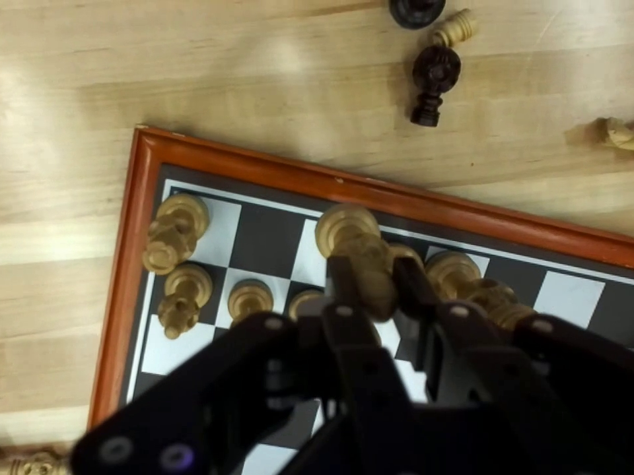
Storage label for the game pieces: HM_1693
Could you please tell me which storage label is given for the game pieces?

The storage label given for the game pieces is HM_1693.

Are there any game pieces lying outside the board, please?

Yes, there are.

Identify whichever of the point at (470,74) and the point at (330,305) lies farther from the camera.

The point at (470,74)

How far back from the lens is the chessboard at (260,169)? (Unit: meters) Round it.

0.29 meters

Could you estimate how far the point at (586,47) is from the camera? (Unit: meters) Round it.

0.31 meters

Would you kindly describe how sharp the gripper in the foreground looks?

The gripper looks dark and somewhat blurry.

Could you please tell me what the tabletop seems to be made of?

Light-coloured wood

